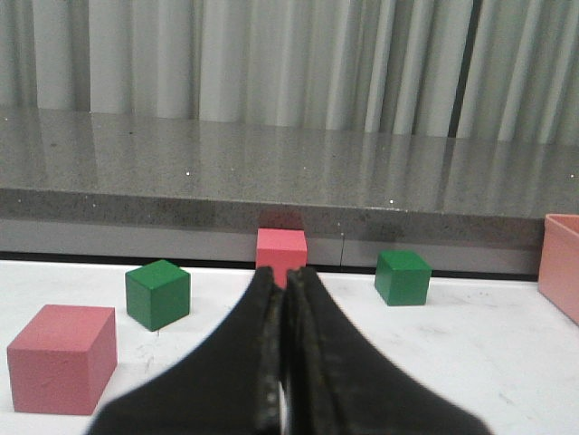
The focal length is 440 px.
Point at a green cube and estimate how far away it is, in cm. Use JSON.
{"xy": [157, 285], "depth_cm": 44.6}
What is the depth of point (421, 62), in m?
1.17
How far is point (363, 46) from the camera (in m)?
1.15
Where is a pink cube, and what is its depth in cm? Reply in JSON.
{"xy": [63, 353], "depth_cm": 33.0}
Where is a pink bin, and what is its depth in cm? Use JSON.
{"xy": [559, 258], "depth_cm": 54.8}
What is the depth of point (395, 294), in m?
0.53
